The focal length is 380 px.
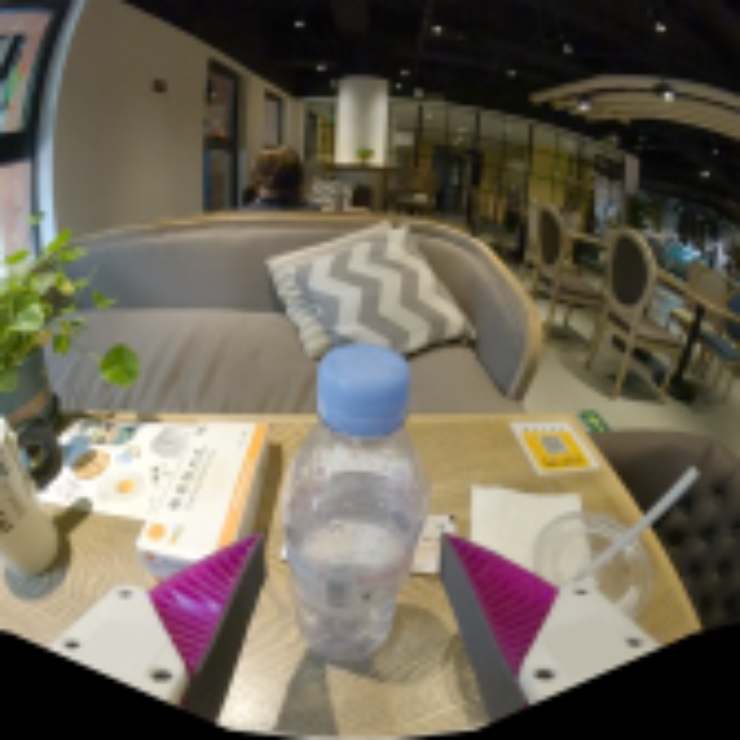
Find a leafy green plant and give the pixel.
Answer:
[6, 314]

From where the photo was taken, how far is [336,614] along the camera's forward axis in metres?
0.154

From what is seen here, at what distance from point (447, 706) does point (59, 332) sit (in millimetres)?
545

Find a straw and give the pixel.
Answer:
(649, 513)

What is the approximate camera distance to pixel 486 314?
109.4 centimetres

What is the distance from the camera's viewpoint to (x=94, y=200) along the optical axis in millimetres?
1485

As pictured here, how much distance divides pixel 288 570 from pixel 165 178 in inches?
112.57

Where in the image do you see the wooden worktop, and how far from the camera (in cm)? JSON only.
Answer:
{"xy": [455, 469], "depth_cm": 40.1}

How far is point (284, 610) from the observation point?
243 mm

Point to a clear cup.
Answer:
[601, 557]

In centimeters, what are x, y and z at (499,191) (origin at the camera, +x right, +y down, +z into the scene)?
(209.6, -288.7, 546.8)

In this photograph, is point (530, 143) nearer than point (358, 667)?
No

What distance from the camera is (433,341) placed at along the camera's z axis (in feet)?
3.597

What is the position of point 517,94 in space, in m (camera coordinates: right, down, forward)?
(2.269, -4.218, 4.340)

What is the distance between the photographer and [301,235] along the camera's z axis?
48.39 inches

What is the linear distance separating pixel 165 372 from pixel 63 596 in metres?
0.818

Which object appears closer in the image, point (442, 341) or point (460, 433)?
point (460, 433)

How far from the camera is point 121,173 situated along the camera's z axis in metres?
1.676

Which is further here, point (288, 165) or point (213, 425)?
point (288, 165)

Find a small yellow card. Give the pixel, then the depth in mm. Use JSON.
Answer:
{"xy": [552, 451], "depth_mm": 438}

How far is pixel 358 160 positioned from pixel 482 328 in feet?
13.686

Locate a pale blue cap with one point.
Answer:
(363, 385)

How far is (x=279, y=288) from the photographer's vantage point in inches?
47.05
